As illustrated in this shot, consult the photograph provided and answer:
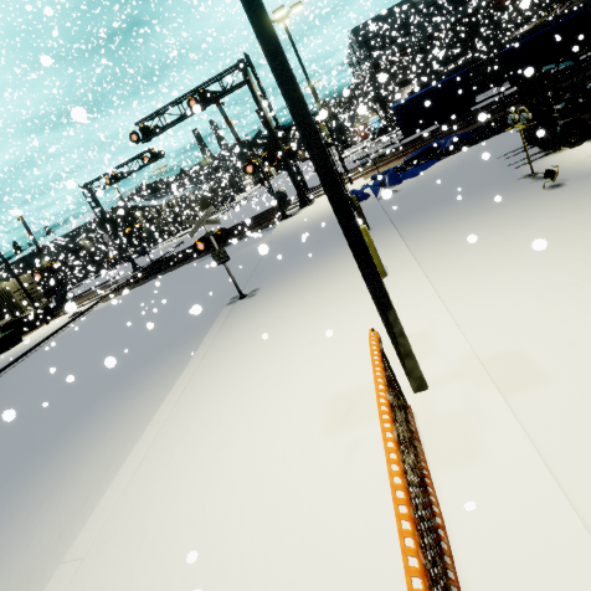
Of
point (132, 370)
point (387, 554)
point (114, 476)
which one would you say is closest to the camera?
point (387, 554)

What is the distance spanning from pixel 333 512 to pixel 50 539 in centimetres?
466

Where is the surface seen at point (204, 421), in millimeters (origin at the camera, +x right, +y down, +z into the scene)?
(-1453, 1970, 6334)

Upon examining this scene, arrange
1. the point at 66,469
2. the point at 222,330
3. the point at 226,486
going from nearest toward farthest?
1. the point at 226,486
2. the point at 66,469
3. the point at 222,330

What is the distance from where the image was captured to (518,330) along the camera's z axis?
522 cm

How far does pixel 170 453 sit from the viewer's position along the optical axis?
5924mm

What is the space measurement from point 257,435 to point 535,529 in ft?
10.7

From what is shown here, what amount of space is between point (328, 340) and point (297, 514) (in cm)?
330

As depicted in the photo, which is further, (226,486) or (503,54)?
(503,54)

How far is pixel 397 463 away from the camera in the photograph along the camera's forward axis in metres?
2.61

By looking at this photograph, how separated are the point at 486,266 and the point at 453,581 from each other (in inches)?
217

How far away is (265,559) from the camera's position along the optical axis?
12.1ft

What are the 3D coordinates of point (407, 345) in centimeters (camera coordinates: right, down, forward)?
(125, 55, 454)

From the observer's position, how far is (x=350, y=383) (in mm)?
5524

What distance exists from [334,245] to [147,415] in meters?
7.38

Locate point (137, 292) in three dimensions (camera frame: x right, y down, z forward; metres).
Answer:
(-10.26, -0.26, 25.24)

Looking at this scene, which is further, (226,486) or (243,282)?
(243,282)

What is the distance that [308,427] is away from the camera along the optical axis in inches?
200

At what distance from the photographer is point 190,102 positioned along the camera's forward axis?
2157 cm

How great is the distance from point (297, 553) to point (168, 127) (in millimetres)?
24548

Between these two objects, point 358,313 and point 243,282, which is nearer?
point 358,313

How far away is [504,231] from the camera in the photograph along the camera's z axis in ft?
26.8

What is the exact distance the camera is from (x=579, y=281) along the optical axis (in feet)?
18.4
